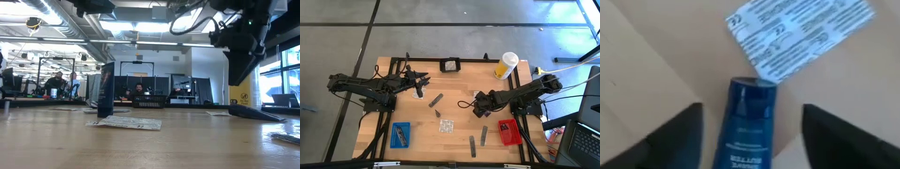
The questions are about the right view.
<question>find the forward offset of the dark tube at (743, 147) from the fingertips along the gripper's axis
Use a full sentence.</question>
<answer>Measured along the approach axis, the fingertips are short of the dark tube at (743, 147) by 1.3 inches.</answer>
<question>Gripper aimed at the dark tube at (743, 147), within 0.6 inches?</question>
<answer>No.</answer>
